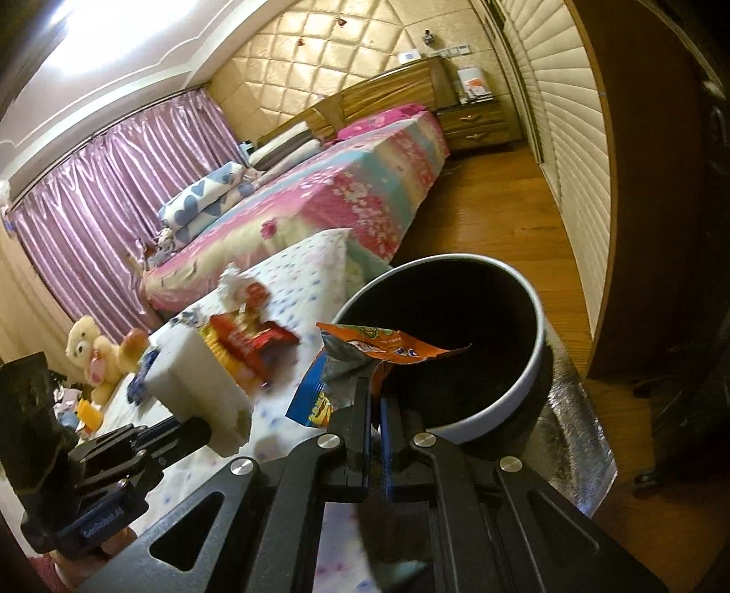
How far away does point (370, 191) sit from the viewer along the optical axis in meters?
0.93

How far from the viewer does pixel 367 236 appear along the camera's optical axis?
2.816 ft

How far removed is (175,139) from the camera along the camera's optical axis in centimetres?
205.3

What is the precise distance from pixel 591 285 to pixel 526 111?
139.3cm

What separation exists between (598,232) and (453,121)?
1801mm

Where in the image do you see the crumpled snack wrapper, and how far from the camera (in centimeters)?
[365,361], 12.9 centimeters

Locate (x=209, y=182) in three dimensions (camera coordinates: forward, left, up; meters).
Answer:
(1.529, 1.089, 0.893)

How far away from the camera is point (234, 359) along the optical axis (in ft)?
0.77

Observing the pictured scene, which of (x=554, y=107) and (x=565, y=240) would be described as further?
(x=565, y=240)

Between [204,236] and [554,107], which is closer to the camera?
[554,107]

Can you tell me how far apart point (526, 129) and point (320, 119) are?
1843mm

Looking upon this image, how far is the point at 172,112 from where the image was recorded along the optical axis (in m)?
1.92

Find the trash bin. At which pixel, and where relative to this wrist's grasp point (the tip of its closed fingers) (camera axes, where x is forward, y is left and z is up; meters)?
(516, 388), offset (0.031, -0.091, -0.010)

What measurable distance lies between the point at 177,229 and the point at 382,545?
6.753 ft

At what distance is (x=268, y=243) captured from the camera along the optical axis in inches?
29.01

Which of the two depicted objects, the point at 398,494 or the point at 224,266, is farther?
the point at 224,266

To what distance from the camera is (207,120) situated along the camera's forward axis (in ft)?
7.64

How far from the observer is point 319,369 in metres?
0.14

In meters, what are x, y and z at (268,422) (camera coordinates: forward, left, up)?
(0.206, 0.083, -0.086)
